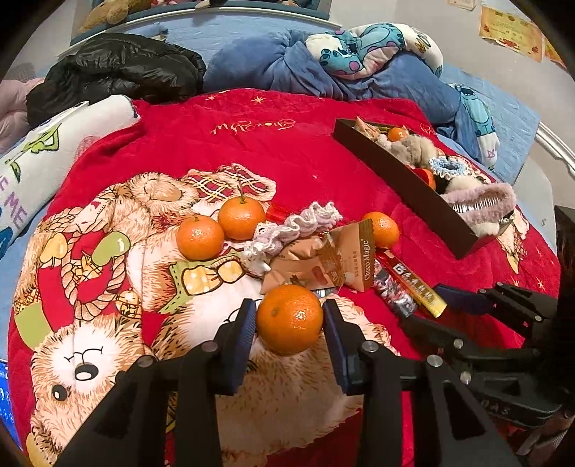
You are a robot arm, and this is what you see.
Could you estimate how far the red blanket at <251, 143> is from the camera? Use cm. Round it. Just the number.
32
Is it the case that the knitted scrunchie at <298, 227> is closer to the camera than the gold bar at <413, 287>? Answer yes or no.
Yes.
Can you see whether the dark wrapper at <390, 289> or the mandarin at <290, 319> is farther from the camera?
dark wrapper
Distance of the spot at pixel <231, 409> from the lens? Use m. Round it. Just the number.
0.09
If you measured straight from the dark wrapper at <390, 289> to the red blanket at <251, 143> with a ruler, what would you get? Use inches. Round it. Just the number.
11
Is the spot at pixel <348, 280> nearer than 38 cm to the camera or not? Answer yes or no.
Yes.
